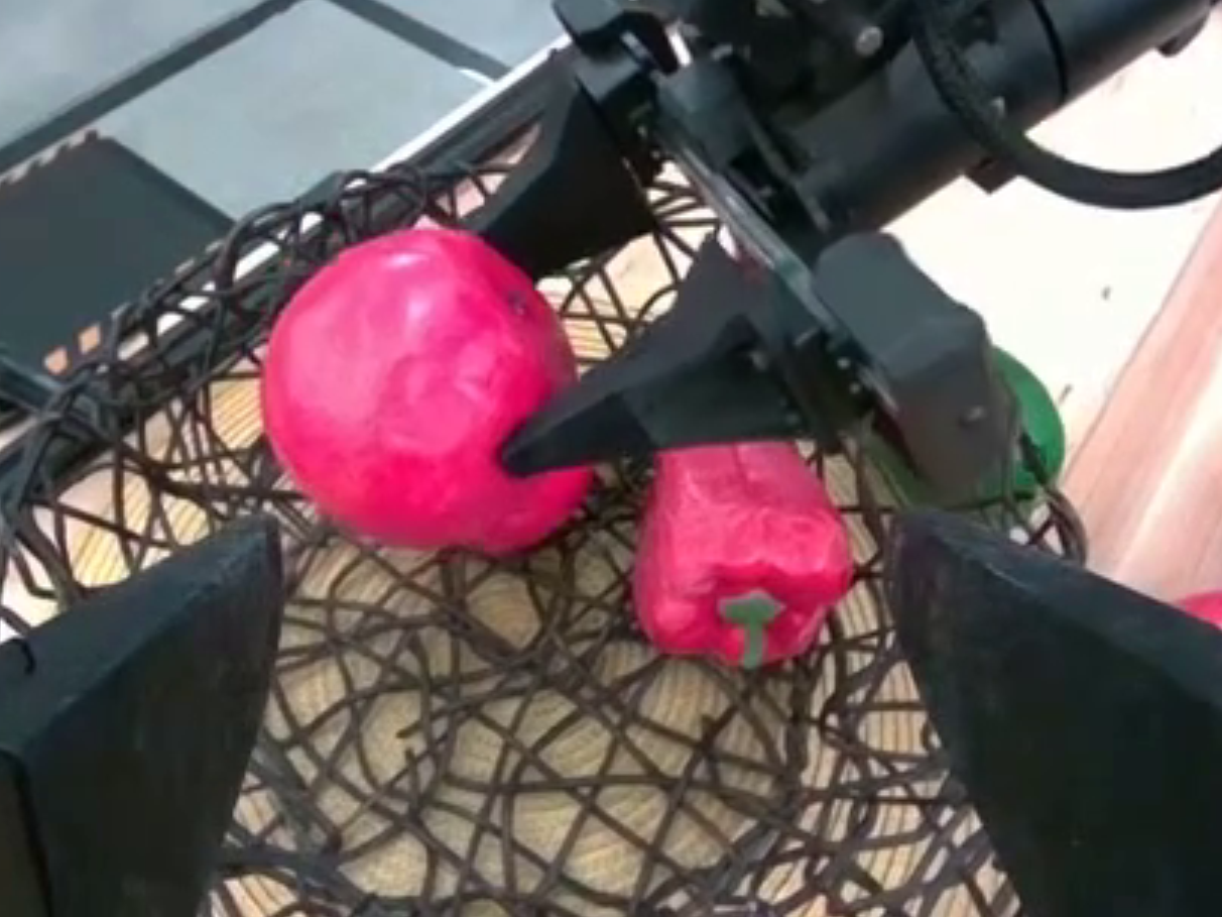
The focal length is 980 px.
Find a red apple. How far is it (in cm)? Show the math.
Position in the image: (418, 349)
Edges: (395, 235), (443, 546)
Apparent span = √((443 − 395)² + (546 − 235)²) = 315 px
Physical span ≈ 8.0 cm
Depth = focal length × physical span ÷ apparent span = 980 × 8.0 ÷ 315 = 24.9 cm
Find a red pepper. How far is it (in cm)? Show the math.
Position in the image: (742, 576)
Edges: (641, 532), (850, 570)
Apparent span = √((850 − 641)² + (570 − 532)²) = 212 px
Physical span ≈ 6.8 cm
Depth = focal length × physical span ÷ apparent span = 980 × 6.8 ÷ 212 = 31.4 cm
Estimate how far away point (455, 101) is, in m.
1.924
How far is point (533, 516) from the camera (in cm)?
26.6
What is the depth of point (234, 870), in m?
0.303
